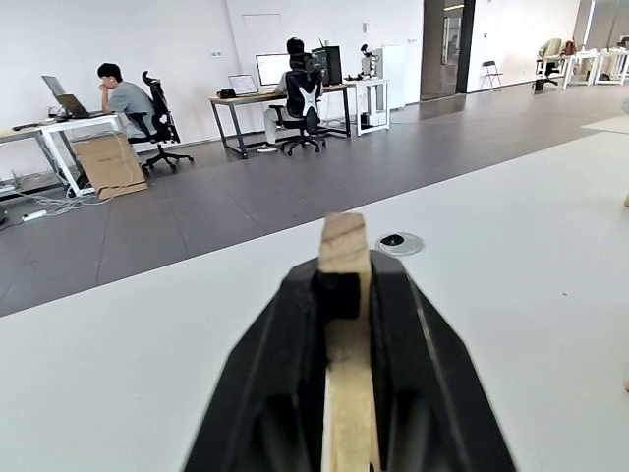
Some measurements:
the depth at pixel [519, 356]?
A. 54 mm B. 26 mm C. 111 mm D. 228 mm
D.
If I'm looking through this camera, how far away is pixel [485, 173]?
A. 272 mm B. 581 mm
B.
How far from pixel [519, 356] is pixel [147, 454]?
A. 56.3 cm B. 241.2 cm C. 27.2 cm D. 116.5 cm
C.
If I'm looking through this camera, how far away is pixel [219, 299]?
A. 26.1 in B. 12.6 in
B.
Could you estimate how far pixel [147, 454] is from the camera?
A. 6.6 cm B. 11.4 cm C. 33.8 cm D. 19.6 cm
D.
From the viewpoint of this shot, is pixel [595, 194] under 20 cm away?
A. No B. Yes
A.
